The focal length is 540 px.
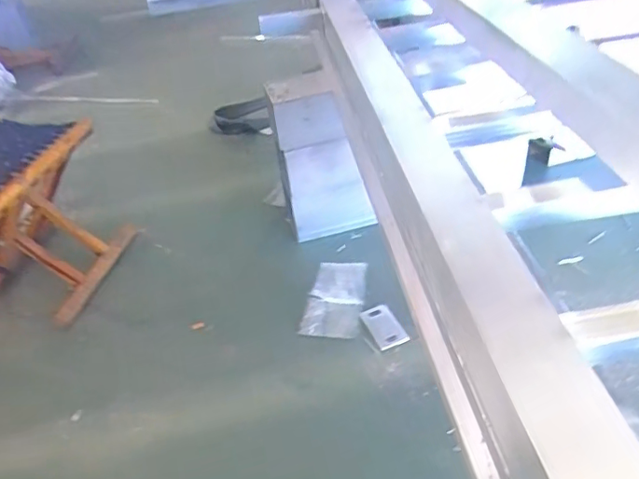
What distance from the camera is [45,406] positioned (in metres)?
0.893

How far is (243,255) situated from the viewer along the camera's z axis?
43.49 inches

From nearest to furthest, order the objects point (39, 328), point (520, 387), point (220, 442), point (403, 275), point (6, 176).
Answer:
point (520, 387) → point (403, 275) → point (220, 442) → point (6, 176) → point (39, 328)

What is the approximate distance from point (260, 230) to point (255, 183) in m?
0.110

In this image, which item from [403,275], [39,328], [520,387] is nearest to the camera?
[520,387]

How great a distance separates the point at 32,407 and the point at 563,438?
884 mm

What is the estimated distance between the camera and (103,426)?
0.850 metres

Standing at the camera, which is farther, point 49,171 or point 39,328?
point 39,328

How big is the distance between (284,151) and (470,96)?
1.378 feet

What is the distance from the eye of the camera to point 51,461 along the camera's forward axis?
2.635ft

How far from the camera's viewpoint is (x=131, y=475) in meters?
0.793

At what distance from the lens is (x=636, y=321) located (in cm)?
32.7

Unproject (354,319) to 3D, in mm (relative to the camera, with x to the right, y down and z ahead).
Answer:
(63, 141, 945)

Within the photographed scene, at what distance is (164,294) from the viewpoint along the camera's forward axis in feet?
3.454

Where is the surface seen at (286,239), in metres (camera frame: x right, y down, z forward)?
(-0.068, -0.001, 1.111)

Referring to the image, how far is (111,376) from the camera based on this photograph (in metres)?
0.924

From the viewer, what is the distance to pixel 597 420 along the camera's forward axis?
0.891 ft

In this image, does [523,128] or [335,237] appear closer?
[523,128]

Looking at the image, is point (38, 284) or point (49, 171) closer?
point (49, 171)

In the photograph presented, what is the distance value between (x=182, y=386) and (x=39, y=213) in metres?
0.478

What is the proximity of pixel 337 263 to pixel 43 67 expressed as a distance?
1143 millimetres

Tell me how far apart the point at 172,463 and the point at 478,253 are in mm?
627

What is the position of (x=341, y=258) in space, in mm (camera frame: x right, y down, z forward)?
(45, 38, 1067)
